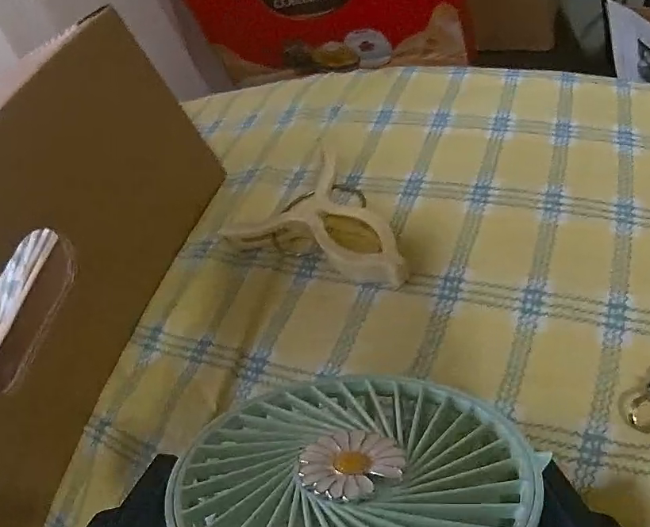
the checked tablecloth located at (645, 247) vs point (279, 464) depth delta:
4.9 cm
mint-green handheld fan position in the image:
(359, 517)
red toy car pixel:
Not in the image
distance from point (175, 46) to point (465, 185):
42.6 cm
